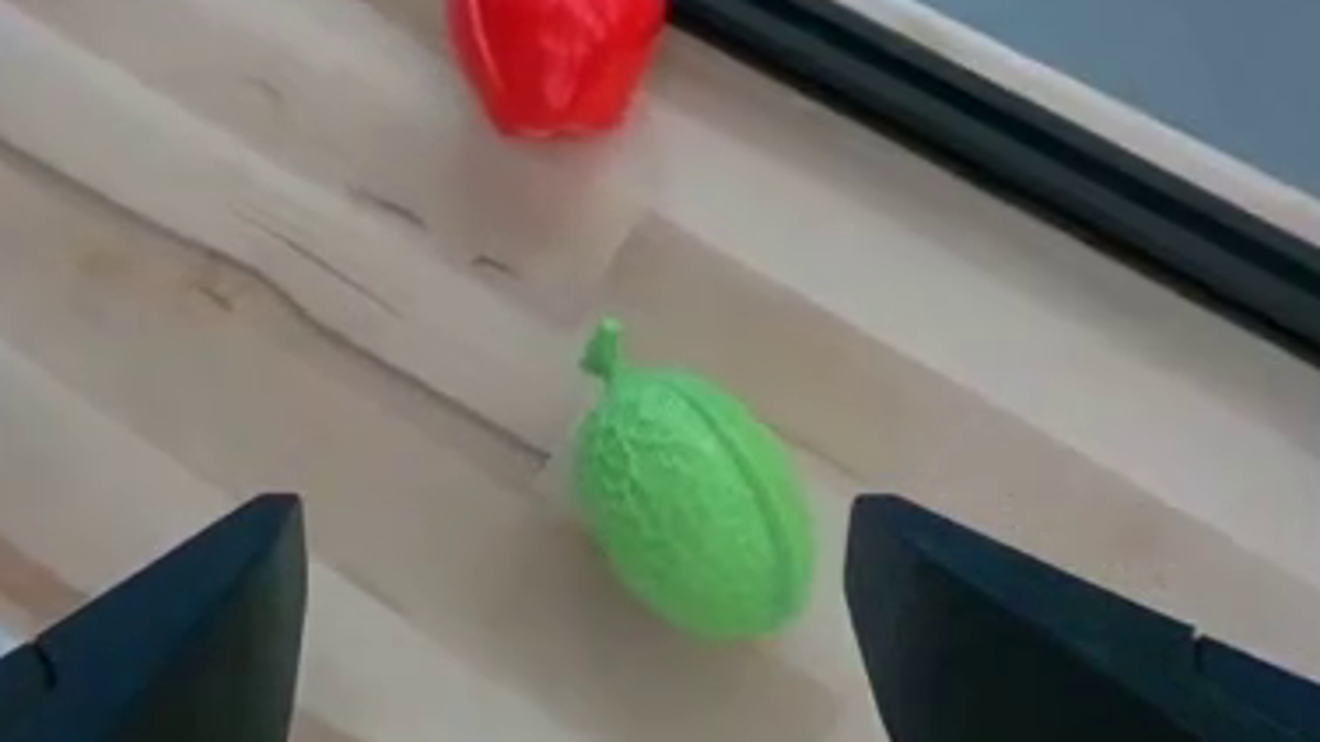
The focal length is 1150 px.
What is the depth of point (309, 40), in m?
0.347
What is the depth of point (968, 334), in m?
0.308
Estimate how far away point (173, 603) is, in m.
0.080
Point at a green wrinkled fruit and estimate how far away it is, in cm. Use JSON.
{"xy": [688, 481], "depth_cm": 26.3}
